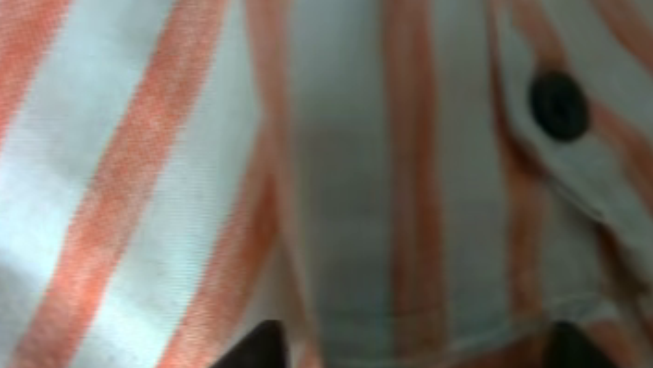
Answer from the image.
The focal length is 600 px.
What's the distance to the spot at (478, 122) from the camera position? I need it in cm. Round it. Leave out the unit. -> 11
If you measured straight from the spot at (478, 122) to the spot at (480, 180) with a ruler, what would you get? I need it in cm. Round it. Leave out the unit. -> 1
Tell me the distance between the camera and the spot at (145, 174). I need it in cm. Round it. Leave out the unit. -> 10
